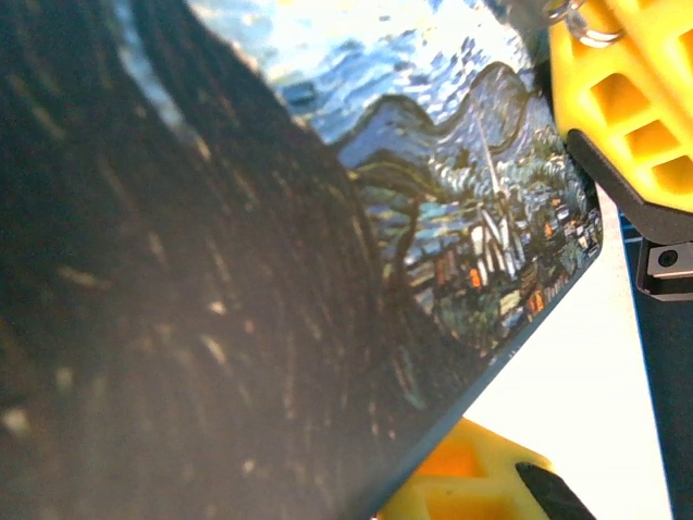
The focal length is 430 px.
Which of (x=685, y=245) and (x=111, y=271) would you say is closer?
(x=111, y=271)

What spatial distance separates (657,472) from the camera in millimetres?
459

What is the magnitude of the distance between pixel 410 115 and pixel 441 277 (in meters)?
0.025

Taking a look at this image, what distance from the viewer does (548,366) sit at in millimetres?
272

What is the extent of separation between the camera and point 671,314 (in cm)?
53.4

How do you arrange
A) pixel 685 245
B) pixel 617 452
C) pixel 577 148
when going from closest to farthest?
pixel 577 148 < pixel 685 245 < pixel 617 452

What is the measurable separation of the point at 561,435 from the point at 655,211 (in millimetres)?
222

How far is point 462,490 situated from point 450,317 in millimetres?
25

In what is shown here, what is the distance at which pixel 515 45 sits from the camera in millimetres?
84

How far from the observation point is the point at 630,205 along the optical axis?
0.103m

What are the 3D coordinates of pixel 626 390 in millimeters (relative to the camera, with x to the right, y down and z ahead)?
(276, 128, 413)

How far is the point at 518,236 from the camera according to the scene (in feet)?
0.276

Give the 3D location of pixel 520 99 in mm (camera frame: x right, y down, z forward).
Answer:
(36, -33, 87)

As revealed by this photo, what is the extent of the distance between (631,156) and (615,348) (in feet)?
1.259

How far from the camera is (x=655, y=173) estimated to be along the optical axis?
9.6 cm

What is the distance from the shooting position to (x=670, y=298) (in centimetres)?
13.3

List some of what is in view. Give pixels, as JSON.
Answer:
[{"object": "small metal ring", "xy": [579, 19]}]

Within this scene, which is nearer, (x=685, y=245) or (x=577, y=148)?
(x=577, y=148)
